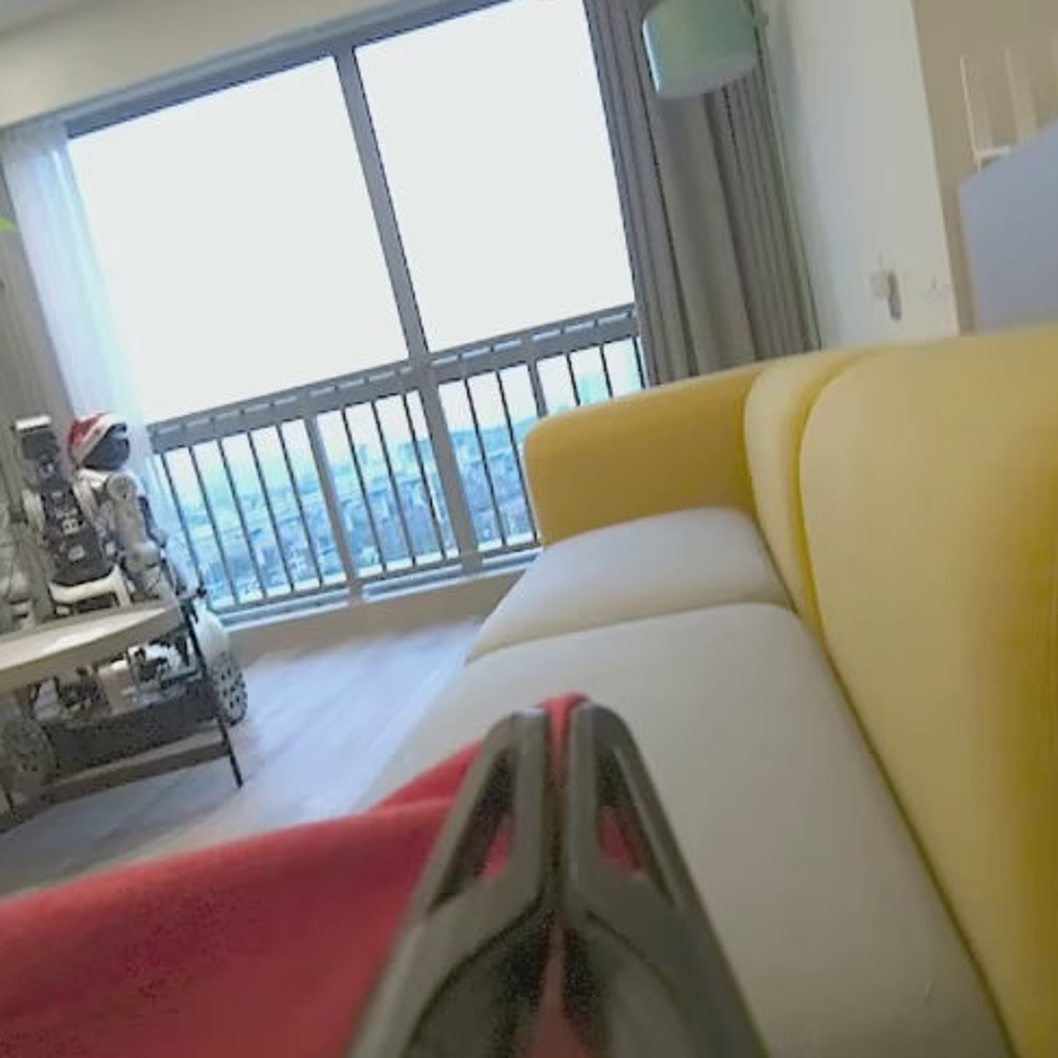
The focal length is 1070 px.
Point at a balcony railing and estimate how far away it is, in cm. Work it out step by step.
Pixel: (326, 479)
Endpoints: (387, 366), (440, 577)
Apparent size = √((440 − 387)² + (577 − 366)²) = 218 px
Actual size ≈ 83.2 cm
Distance = focal length × actual size ÷ apparent size = 1070 × 83.2 ÷ 218 = 408.4 cm
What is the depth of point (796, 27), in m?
2.785
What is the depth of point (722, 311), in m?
3.644
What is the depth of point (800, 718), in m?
1.071
